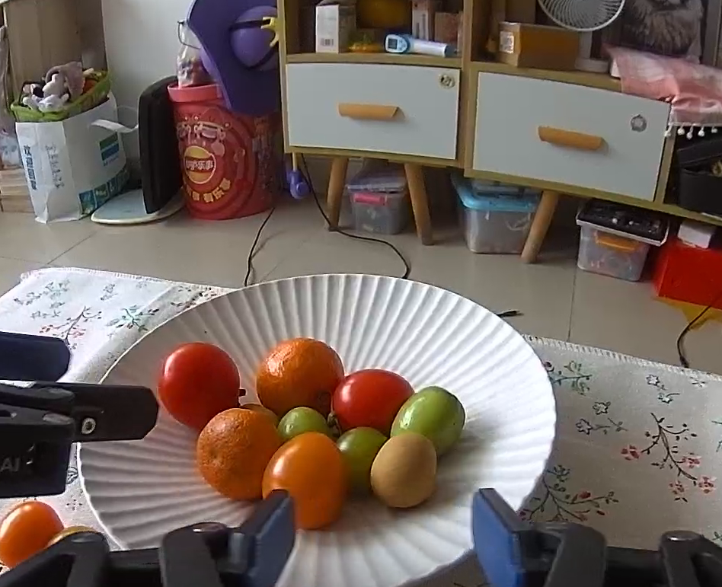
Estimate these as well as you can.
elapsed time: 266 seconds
Which sits further from the lens, the spot at 404,467 or the white ribbed plate at 464,338? white ribbed plate
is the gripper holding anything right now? no, it looks empty
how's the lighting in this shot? bright enough to see everything clearly
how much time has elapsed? 266 seconds have elapsed.
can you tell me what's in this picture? a robot gripper is in front of a white ribbed plate of colourful round produce on a floral cloth, with cabinets and storage boxes in the room behind.
The surface at 339,51 is how far from the camera in cm? Leave out the unit. 106.7
How far does the orange tomato at 27,532 lie from the point of view of this shot in cm? Leave out the unit. 19.2
